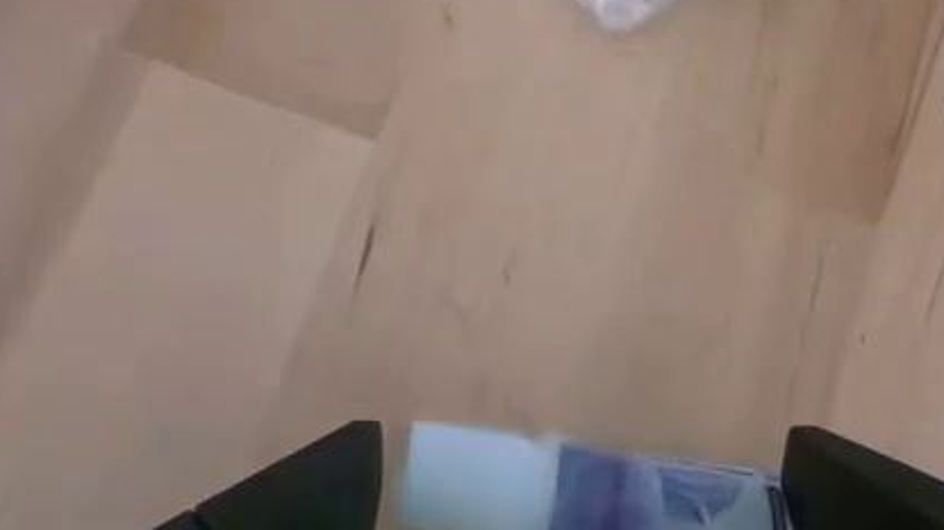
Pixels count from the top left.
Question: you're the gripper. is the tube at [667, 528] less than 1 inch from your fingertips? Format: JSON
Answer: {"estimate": true}

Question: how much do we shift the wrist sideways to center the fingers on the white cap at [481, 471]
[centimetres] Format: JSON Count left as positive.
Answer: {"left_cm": 1.7}

